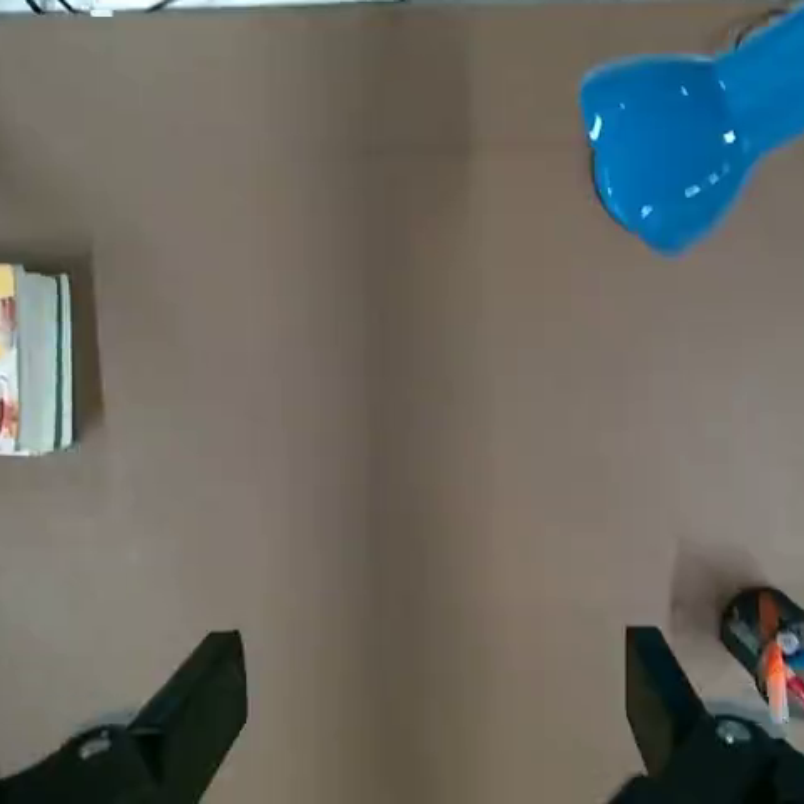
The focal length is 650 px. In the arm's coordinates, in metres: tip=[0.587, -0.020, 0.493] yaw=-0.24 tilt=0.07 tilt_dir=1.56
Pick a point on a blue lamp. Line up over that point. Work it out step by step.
Blue lamp: at (680, 126)
Where the gripper would land: (477, 435)
Error right in the image ~ 0.106 m
Error up in the image ~ 0.181 m
Image right, in the arm's axes = (cos(yaw), sin(yaw)) = (cos(-0.24), sin(-0.24)) = (0.971, -0.238)
Image up, in the arm's axes = (-sin(yaw), cos(yaw)) = (0.238, 0.971)
Move = error right * image right + error up * image up = 0.106 * (0.971, -0.238) + 0.181 * (0.238, 0.971) = (0.146, 0.151) m
New position = tip + move = (0.587, -0.020) + (0.146, 0.151) = (0.733, 0.131) m
Length of the move = sqrt(0.146**2 + 0.151**2) = 0.210 m
Already lined up (within 0.02 m)? 0.210 >= 0.02, so no
